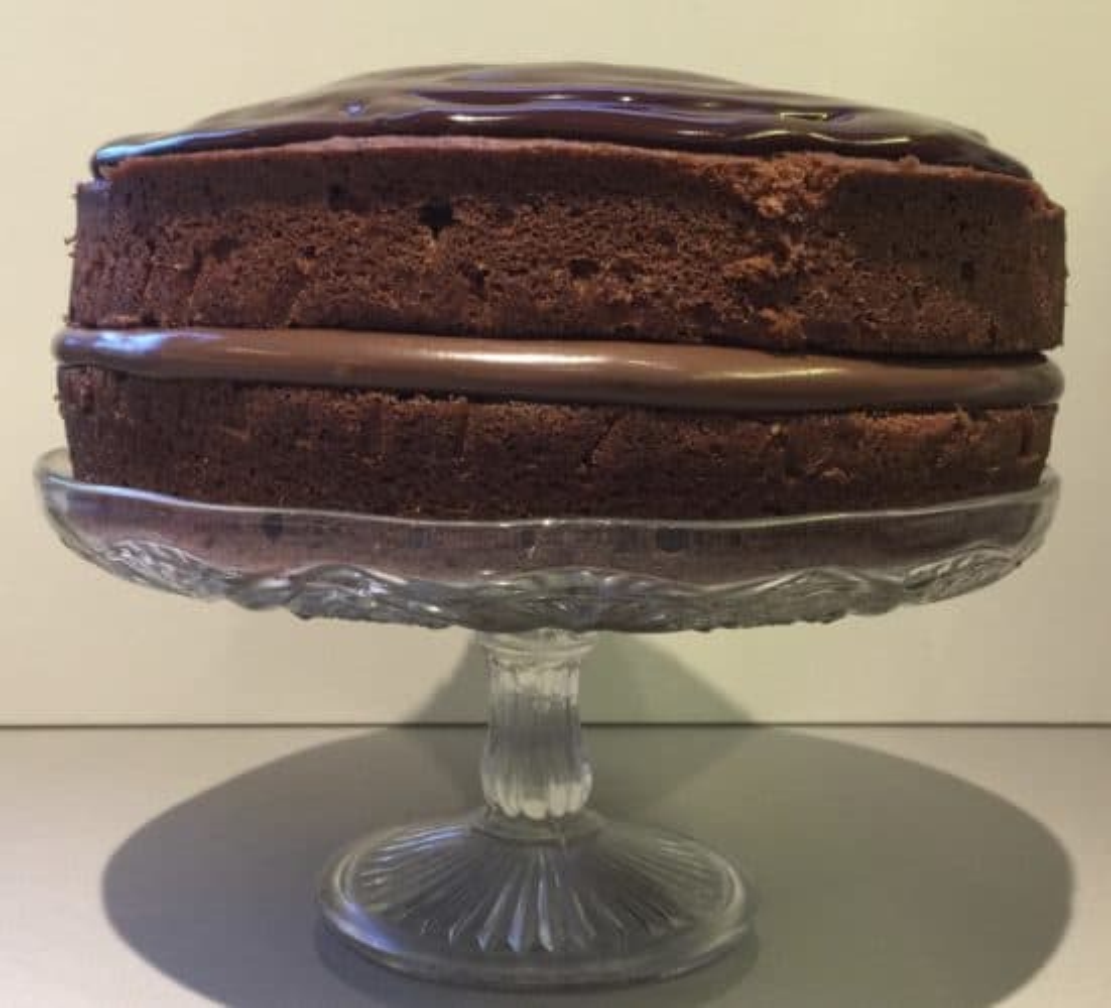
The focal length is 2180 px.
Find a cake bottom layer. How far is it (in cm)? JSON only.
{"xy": [527, 448], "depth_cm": 46.0}
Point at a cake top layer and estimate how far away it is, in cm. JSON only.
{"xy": [577, 119], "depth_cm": 45.7}
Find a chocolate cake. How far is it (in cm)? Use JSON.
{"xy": [563, 299], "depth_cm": 46.0}
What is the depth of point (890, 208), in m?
0.475
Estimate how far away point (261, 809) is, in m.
0.671
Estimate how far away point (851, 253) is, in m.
0.472
